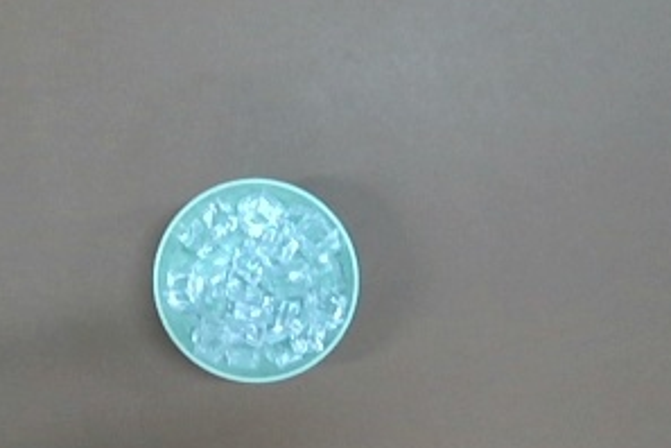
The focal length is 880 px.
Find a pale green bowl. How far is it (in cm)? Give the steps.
Location: (179, 322)
Edge pixels: (154, 281), (358, 281)
Span in pixels = 358 − 154 = 204 px
True span ≈ 13.3 cm
Depth = focal length × true span / span in pixels = 880 × 13.3 / 204 = 57.4 cm
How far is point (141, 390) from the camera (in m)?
0.634
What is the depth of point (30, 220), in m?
0.616
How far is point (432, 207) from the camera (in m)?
0.622
